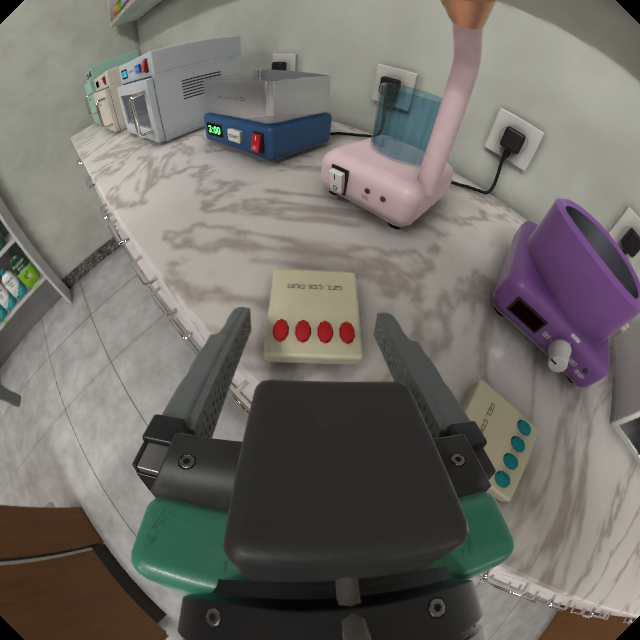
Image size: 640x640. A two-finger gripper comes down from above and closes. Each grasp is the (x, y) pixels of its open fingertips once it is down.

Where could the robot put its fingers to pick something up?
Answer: [[257, 313], [369, 317]]

